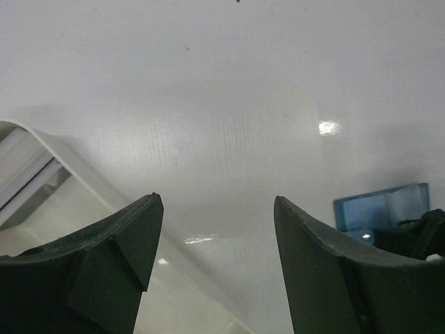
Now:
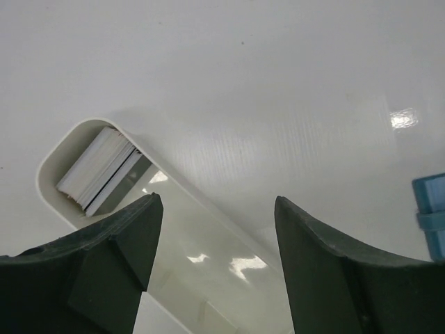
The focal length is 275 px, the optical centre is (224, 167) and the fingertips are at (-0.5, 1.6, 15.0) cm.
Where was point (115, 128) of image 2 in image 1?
[27, 131]
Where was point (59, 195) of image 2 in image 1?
out of view
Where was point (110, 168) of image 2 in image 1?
[23, 176]
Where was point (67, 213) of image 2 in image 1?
out of view
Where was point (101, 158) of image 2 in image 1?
[8, 166]
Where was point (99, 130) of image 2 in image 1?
[7, 133]
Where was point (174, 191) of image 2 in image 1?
[95, 205]
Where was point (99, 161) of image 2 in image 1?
[6, 168]
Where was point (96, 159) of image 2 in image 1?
[2, 166]
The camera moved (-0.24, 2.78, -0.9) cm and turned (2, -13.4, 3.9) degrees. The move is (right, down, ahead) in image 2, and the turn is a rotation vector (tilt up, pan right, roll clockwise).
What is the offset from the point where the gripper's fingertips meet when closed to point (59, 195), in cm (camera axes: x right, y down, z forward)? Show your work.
Same point in image 1: out of view, so can't triangulate
Depth by eye ≈ 27.8 cm
Right of the camera ≈ -16.9 cm
Down from the camera ≈ 3.0 cm
From the fingertips = (right, down, depth) − fingertips = (-16.9, 3.0, 27.8) − (-0.5, 1.6, 15.0) = (-16.4, 1.4, 12.8) cm
Between the fingers? no
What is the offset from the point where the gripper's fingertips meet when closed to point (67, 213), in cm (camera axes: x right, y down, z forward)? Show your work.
Same point in image 1: out of view, so can't triangulate
Depth by eye ≈ 26.5 cm
Right of the camera ≈ -15.4 cm
Down from the camera ≈ 4.5 cm
From the fingertips = (right, down, depth) − fingertips = (-15.4, 4.5, 26.5) − (-0.5, 1.6, 15.0) = (-14.9, 2.9, 11.5) cm
Between the fingers? no
